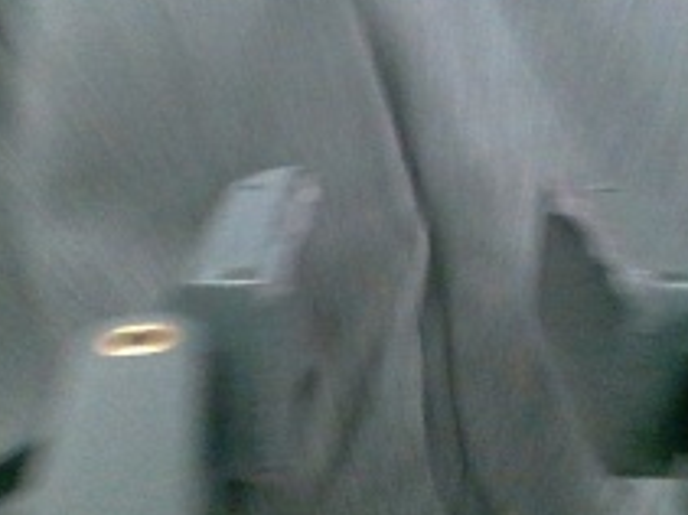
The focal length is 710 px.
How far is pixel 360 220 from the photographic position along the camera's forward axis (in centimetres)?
14.3

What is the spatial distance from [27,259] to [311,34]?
0.254 feet

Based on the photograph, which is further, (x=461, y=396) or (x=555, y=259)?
(x=461, y=396)

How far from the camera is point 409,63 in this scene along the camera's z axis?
0.158m

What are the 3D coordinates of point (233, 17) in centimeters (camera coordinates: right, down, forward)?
(-2.5, -5.5, 16.1)

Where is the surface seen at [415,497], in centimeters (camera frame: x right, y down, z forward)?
(1.2, 4.0, 11.8)

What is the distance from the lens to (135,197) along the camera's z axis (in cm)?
14.3

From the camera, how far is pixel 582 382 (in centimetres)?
8.8

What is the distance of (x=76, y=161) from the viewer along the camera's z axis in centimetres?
14.4

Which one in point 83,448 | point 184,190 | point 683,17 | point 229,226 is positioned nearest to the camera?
point 83,448

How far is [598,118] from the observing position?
6.30 inches

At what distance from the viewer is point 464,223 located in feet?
0.461

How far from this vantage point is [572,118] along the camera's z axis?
159 mm

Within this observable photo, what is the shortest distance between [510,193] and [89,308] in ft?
0.276

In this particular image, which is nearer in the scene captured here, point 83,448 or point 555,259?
point 83,448

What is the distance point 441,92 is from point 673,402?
0.308ft

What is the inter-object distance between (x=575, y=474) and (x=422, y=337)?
3.5 centimetres

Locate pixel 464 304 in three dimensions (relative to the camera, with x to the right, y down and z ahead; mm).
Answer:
(23, 9, 133)

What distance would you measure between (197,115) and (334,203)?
0.118ft

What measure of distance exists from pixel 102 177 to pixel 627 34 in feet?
0.405

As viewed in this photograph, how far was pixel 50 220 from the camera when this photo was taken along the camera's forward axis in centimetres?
13.9

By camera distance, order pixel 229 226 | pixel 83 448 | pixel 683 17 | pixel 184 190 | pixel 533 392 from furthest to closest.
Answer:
pixel 683 17
pixel 184 190
pixel 533 392
pixel 229 226
pixel 83 448

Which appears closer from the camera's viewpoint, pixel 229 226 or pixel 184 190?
pixel 229 226
